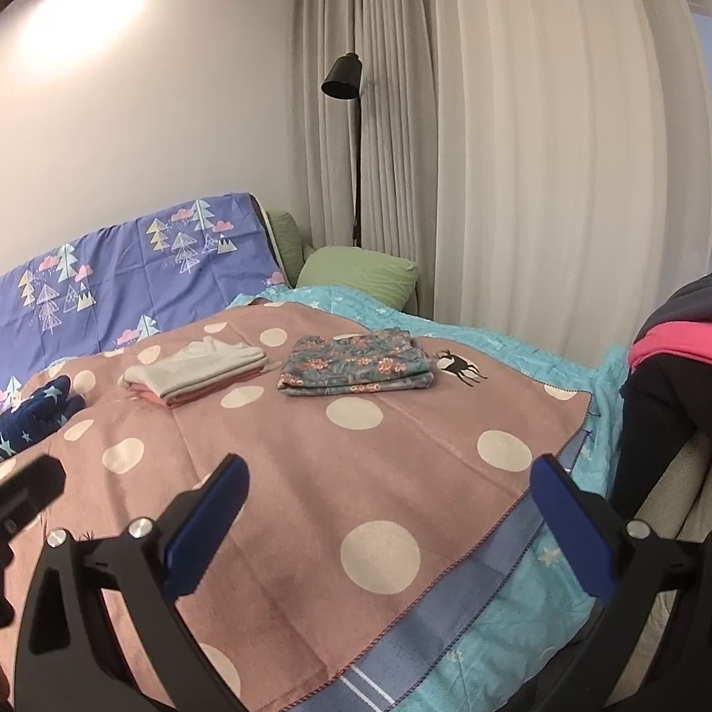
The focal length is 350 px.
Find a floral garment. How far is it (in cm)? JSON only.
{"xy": [376, 361], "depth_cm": 50.8}
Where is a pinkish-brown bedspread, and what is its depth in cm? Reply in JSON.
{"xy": [373, 491], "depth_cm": 31.9}
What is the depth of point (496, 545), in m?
0.278
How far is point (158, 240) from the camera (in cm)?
106.3
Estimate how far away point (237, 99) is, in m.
1.227
